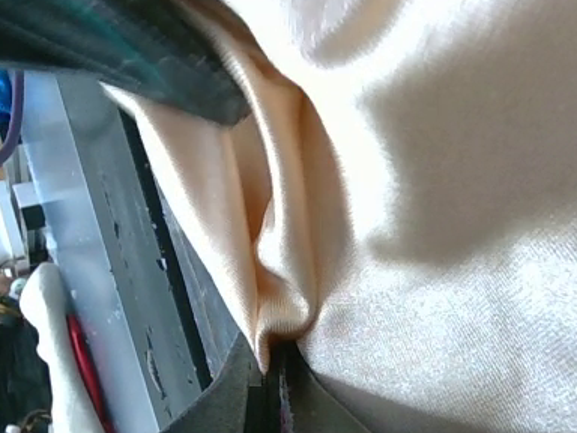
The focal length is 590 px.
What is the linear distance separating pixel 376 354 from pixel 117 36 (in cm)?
6.8

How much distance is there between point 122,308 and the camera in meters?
0.36

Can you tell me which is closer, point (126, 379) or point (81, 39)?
point (81, 39)

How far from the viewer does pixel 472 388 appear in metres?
0.09

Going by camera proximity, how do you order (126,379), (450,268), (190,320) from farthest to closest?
(126,379), (190,320), (450,268)

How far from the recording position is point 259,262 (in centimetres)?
11.6

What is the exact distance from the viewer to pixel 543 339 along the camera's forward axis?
0.255ft

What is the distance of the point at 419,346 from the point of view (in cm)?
9.7

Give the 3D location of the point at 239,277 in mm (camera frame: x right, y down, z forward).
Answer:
(-10, 12, 114)

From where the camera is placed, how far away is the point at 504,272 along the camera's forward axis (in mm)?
83

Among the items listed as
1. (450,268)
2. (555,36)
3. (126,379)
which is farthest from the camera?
(126,379)

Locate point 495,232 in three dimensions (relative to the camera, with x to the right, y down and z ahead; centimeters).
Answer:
(2.9, 0.2, 8.2)

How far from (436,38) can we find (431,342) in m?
0.05

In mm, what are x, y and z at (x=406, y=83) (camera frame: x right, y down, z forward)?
(16, -18, 84)

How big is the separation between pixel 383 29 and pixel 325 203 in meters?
0.03

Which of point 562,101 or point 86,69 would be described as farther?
point 86,69

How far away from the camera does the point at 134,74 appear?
0.318ft

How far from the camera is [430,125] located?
3.31 inches

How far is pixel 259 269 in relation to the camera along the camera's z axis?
0.382ft

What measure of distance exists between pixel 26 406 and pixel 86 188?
2.618ft

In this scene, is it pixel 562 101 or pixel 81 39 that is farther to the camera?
pixel 81 39
